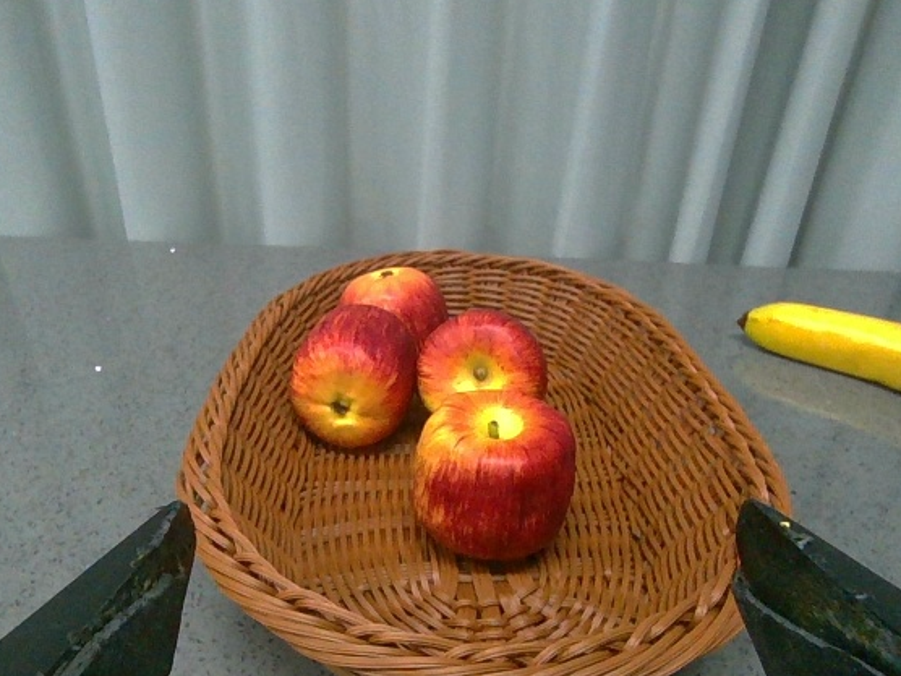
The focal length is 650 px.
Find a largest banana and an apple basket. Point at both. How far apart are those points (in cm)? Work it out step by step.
Largest banana: at (859, 346), depth ≈ 43.6 cm
Apple basket: at (464, 646), depth ≈ 18.0 cm
Gap in the image plane ≈ 31.2 cm
Depth gap = 43.6 − 18.0 = 25.6 cm
Distance = √(gap in the image plane² + depth gap²) = √(31.2² + 25.6²) = 40.4 cm
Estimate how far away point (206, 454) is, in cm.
25.4
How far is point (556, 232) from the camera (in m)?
0.665
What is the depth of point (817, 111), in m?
0.578
